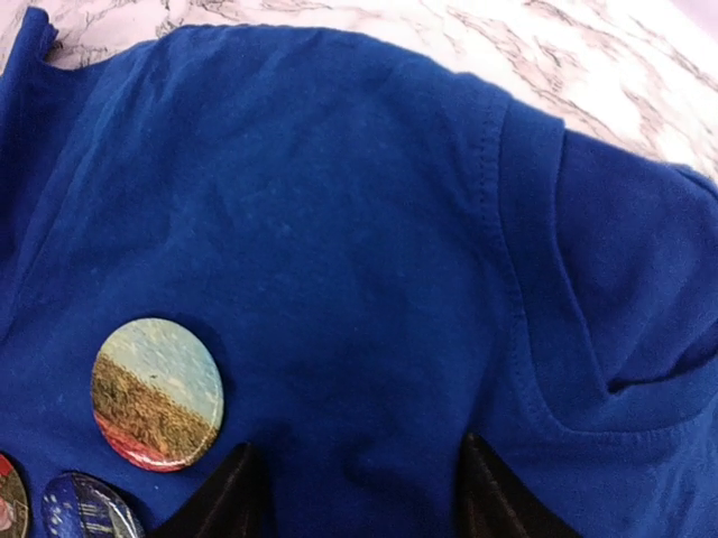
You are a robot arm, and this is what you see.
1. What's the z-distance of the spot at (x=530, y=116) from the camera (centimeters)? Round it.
11 cm
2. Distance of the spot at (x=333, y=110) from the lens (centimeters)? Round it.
11 cm
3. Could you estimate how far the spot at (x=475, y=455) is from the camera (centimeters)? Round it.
8 cm
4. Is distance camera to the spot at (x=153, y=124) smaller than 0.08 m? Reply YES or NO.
NO
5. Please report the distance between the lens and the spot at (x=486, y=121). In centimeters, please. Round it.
11 cm
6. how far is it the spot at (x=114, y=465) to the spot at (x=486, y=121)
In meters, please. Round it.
0.15 m
